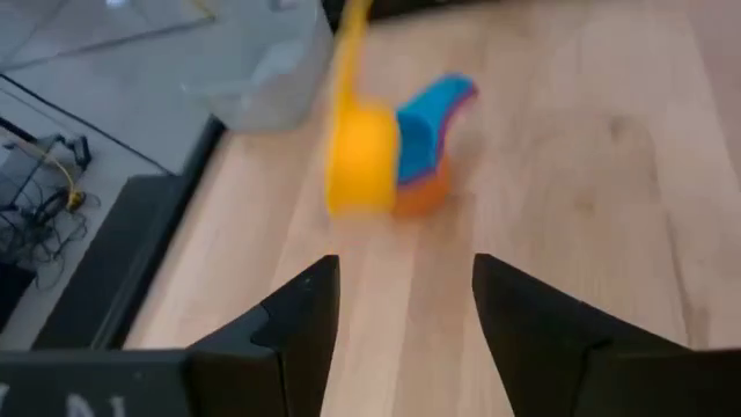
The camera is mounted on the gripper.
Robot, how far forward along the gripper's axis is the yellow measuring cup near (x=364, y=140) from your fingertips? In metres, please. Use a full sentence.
The gripper's remaining advance to be level with the yellow measuring cup near (x=364, y=140) is 0.093 m.
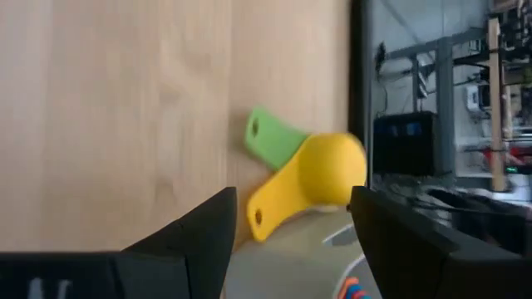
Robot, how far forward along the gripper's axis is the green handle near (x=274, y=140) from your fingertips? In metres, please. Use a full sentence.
The gripper's remaining advance to be level with the green handle near (x=274, y=140) is 0.095 m.
